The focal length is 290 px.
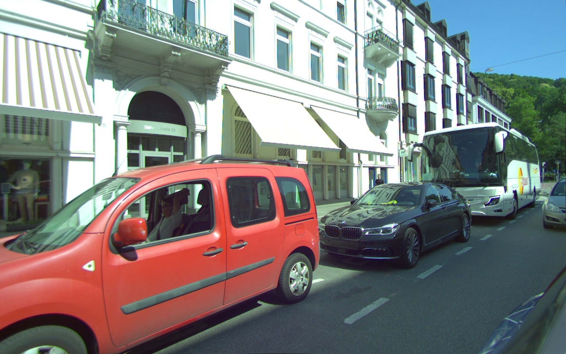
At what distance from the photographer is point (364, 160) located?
18.4 meters

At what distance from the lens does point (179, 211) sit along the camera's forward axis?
3698 mm

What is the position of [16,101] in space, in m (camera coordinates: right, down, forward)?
(-5.05, -1.34, 5.63)

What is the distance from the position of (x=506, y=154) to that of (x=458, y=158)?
2.09 metres

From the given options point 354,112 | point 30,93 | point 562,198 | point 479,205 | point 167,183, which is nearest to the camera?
point 167,183

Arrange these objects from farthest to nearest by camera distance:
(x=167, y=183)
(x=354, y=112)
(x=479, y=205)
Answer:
(x=354, y=112) > (x=479, y=205) > (x=167, y=183)

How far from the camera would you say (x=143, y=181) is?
2572 mm

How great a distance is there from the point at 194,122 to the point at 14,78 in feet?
17.1

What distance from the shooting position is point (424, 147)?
11.4 metres

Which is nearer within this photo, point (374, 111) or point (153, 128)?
point (153, 128)

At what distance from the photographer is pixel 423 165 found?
11.2m

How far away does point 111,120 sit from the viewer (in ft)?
28.6

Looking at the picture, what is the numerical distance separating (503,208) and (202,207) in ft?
31.4

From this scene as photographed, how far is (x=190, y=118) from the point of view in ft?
35.7

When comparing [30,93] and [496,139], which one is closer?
[30,93]

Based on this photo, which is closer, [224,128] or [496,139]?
[496,139]

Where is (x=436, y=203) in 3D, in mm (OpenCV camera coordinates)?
(3107, 565, 5797)

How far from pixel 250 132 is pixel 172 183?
1040cm

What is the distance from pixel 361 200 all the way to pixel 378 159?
44.8ft

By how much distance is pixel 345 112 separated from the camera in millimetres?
17009

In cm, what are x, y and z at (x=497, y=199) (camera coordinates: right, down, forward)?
(695, 80, 932)

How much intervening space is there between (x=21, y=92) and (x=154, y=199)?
14.3ft

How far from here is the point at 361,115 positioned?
18331 millimetres
